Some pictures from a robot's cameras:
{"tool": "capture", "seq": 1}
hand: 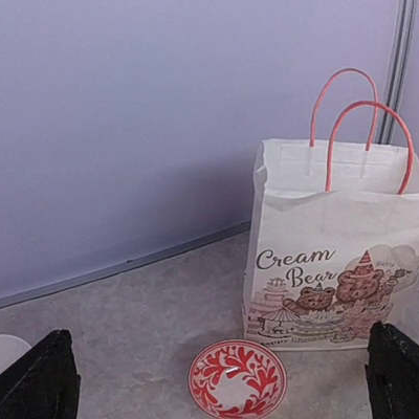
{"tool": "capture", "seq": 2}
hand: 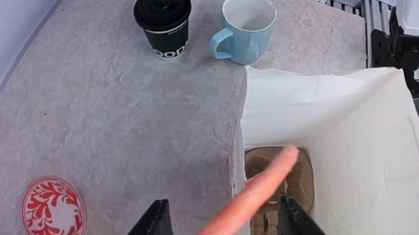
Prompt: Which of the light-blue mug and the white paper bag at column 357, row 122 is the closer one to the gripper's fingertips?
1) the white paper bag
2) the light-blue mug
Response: 1

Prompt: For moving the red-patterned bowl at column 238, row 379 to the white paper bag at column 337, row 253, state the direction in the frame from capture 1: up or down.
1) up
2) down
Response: 1

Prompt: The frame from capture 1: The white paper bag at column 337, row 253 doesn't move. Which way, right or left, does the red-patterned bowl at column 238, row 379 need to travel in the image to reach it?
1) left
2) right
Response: 2

